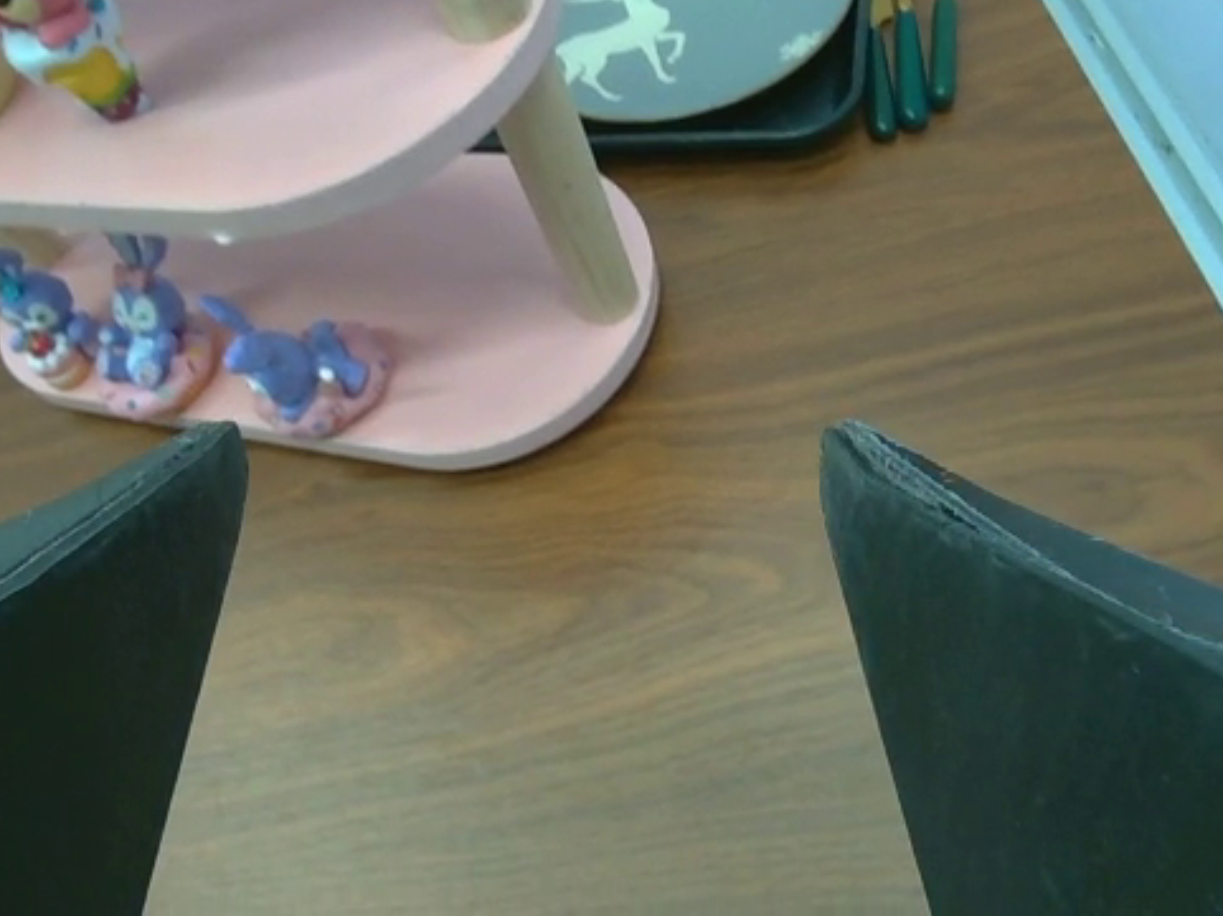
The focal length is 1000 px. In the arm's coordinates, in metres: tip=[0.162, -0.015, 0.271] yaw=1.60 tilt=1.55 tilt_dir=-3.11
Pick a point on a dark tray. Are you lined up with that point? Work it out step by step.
Dark tray: at (800, 115)
Where the gripper would land if lowered vertically: (752, 823)
Gap right in the image ≈ 0.073 m
Gap up in the image ≈ 0.330 m
Image right, in the arm's axes = (cos(yaw), sin(yaw)) = (cos(1.60), sin(1.60)) = (-0.029, 1.000)
Image up, in the arm's axes = (-sin(yaw), cos(yaw)) = (-1.000, -0.029)
Move = gap right × image right + gap up × image up = 0.073 × (-0.029, 1.000) + 0.330 × (-1.000, -0.029) = (-0.332, 0.063) m
New position = tip + move = (0.162, -0.015) + (-0.332, 0.063) = (-0.170, 0.048) m
Distance to move = √((-0.332)² + 0.063²) = 0.338 m
Lined up (within 0.02 m)? 0.338 ≥ 0.02, so no
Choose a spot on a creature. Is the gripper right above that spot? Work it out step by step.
Creature: at (62, 21)
Where the gripper would land if lowered vertically: (752, 823)
Gap right in the image ≈ -0.160 m
Gap up in the image ≈ 0.195 m
Image right, in the arm's axes = (cos(yaw), sin(yaw)) = (cos(1.60), sin(1.60)) = (-0.029, 1.000)
Image up, in the arm's axes = (-sin(yaw), cos(yaw)) = (-1.000, -0.029)
Move = gap right × image right + gap up × image up = -0.160 × (-0.029, 1.000) + 0.195 × (-1.000, -0.029) = (-0.190, -0.166) m
New position = tip + move = (0.162, -0.015) + (-0.190, -0.166) = (-0.028, -0.181) m
Distance to move = √((-0.190)² + (-0.166)²) = 0.252 m
Lined up (within 0.02 m)? 0.252 ≥ 0.02, so no
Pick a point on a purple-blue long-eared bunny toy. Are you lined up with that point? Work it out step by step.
Purple-blue long-eared bunny toy: at (145, 333)
Where the gripper would land if lowered vertically: (752, 823)
Gap right in the image ≈ -0.253 m
Gap up in the image ≈ 0.219 m
Image right, in the arm's axes = (cos(yaw), sin(yaw)) = (cos(1.60), sin(1.60)) = (-0.029, 1.000)
Image up, in the arm's axes = (-sin(yaw), cos(yaw)) = (-1.000, -0.029)
Move = gap right × image right + gap up × image up = -0.253 × (-0.029, 1.000) + 0.219 × (-1.000, -0.029) = (-0.212, -0.259) m
New position = tip + move = (0.162, -0.015) + (-0.212, -0.259) = (-0.050, -0.274) m
Distance to move = √((-0.212)² + (-0.259)²) = 0.335 m
Lined up (within 0.02 m)? 0.335 ≥ 0.02, so no
